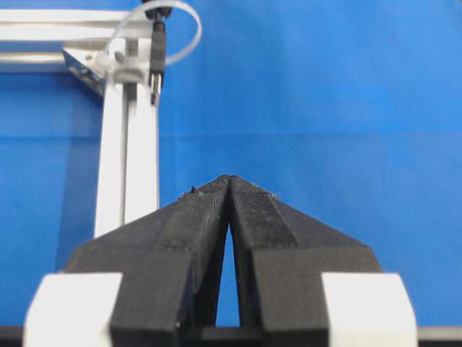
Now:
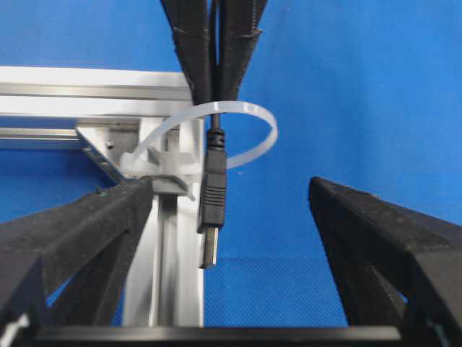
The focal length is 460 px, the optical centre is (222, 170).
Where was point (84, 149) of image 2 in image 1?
[69, 68]
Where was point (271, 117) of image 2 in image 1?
[196, 14]
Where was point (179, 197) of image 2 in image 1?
[138, 85]
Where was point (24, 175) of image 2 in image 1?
[23, 89]
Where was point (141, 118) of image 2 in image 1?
[110, 39]
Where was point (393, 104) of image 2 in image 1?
[302, 41]
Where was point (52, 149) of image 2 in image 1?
[44, 72]
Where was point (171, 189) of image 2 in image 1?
[132, 78]
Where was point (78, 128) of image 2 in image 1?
[64, 48]
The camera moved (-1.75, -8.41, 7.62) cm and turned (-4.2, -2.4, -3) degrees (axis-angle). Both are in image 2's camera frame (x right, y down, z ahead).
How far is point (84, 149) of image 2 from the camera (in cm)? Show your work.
Same point in image 1: (69, 68)
Lens distortion: small
Without the rotation = (69, 68) rotated by (4.2, 2.4, 3) degrees = (94, 26)
Parallax in y = 26 - 149 = -123 px
Pixels from centre = 26 - 170 = -144 px
Depth = (focal length * move down - pixels from centre * move ahead) / parallax = (460 * (-8.41) - (-144) * 7.62) / (-123) = (-3868.6 - (-1097.28)) / (-123) = -2771.32 / (-123) = 22.5 cm
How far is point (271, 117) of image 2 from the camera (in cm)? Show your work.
Same point in image 1: (196, 14)
Lens distortion: small
Without the rotation = (196, 14) rotated by (4.2, 2.4, 3) degrees = (224, -25)
Parallax in y = -25 - 117 = -142 px
Pixels from centre = -25 - 170 = -195 px
Depth = (focal length * move down - pixels from centre * move ahead) / parallax = (460 * (-8.41) - (-195) * 7.62) / (-142) = (-3868.6 - (-1485.9)) / (-142) = -2382.7 / (-142) = 16.8 cm
